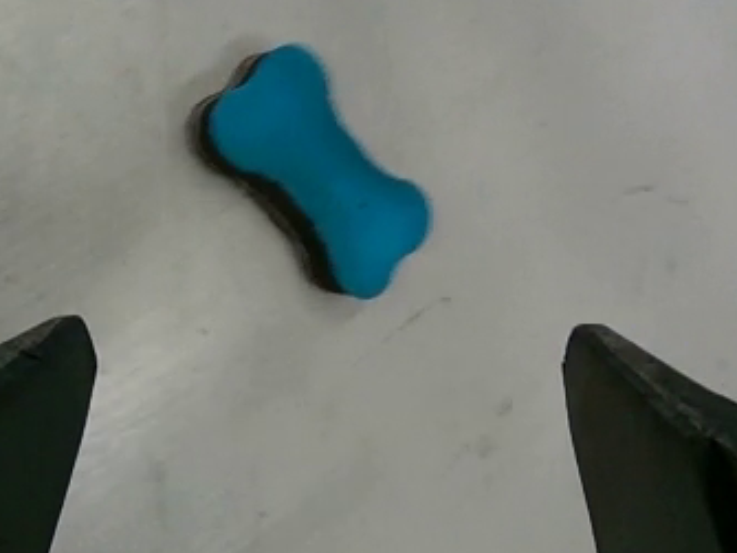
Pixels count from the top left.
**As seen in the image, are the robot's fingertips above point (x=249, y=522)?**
yes

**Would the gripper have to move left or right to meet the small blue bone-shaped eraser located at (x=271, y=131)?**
left

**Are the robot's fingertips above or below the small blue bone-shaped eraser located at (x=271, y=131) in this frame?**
below

